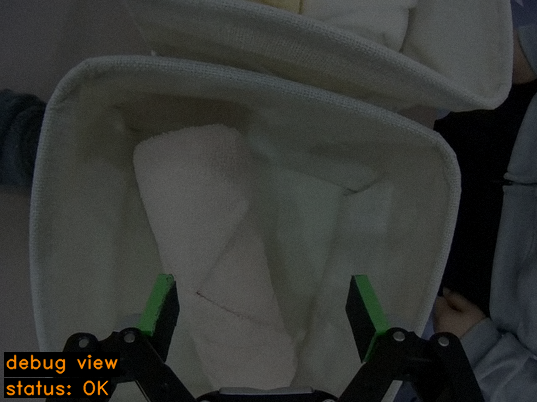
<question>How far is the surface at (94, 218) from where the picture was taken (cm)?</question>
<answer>Roughly 18 centimeters</answer>
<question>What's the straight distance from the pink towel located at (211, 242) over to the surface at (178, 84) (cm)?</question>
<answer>Roughly 9 centimeters</answer>
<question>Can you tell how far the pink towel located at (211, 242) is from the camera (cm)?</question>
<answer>Roughly 18 centimeters</answer>
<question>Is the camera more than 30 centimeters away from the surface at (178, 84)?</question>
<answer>No</answer>
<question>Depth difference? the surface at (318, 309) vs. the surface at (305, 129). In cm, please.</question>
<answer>Roughly 9 centimeters</answer>
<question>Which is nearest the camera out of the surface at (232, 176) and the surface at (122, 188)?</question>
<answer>The surface at (232, 176)</answer>
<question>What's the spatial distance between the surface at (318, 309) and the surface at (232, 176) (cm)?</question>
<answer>Roughly 16 centimeters</answer>
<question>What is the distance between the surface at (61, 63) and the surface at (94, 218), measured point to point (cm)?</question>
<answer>Roughly 16 centimeters</answer>
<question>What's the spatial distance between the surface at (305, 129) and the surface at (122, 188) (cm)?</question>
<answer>Roughly 14 centimeters</answer>
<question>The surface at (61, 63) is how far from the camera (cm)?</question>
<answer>Roughly 20 centimeters</answer>
